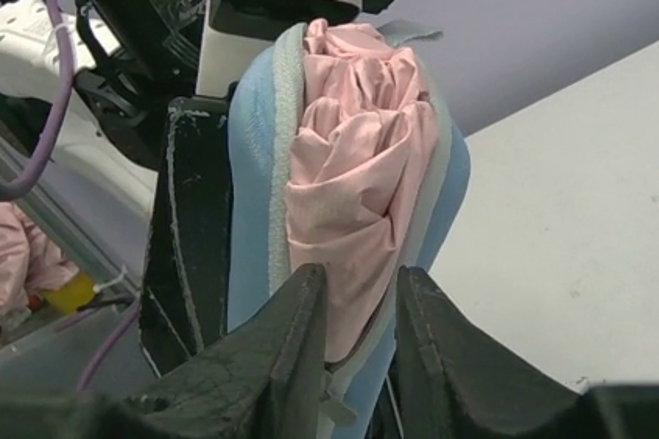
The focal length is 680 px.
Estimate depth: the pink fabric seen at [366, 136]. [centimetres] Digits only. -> 14.8
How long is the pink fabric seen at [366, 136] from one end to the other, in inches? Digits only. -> 3.3
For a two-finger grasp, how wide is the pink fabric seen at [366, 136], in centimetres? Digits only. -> 2.9
